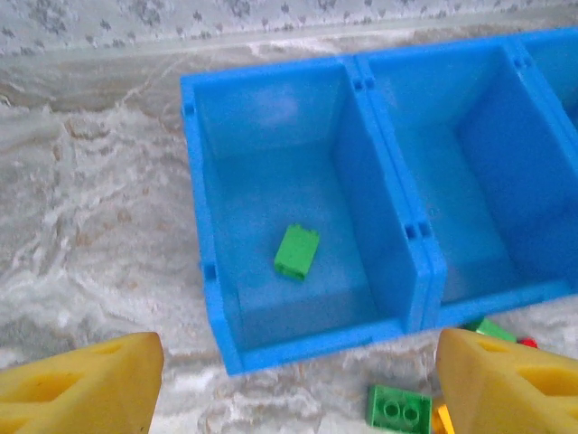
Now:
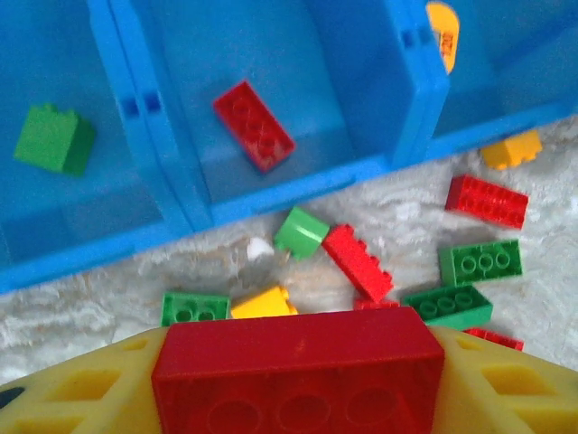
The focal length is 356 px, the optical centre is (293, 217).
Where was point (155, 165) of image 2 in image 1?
[429, 272]
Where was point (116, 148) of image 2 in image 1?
[331, 260]
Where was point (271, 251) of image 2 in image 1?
hidden
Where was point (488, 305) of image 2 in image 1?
out of view
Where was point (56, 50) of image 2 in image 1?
[292, 188]
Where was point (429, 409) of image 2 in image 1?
on the gripper
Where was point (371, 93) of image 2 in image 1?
[549, 231]
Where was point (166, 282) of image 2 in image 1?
[366, 378]
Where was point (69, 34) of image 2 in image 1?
[301, 179]
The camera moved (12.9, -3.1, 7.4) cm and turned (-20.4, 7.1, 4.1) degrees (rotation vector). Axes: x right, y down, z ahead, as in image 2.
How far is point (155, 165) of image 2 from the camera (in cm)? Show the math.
In image 1: (429, 272)
Lens distortion: small
Corrected for the turn = (429, 272) rotated by (20.4, -7.1, -4.1) degrees = (381, 136)
Disparity in x = 381 - 155 = 226 px
Pixels from centre = 381 - 293 = 88 px
Depth = (focal length × move right - pixels from centre × move ahead) / disparity = (356 × 12.9 - 88 × 7.4) / 226 = (4592.4 - 651.2) / 226 = 3941.2 / 226 = 17.4 cm
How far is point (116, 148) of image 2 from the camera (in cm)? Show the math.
In image 1: (331, 260)
Lens distortion: small
Corrected for the turn = (331, 260) rotated by (20.4, -7.1, -4.1) degrees = (285, 130)
Disparity in x = 285 - 116 = 169 px
Pixels from centre = 285 - 293 = -8 px
Depth = (focal length × move right - pixels from centre × move ahead) / disparity = (356 × 12.9 - (-8) × 7.4) / 169 = (4592.4 - (-59.2)) / 169 = 4651.6 / 169 = 27.5 cm
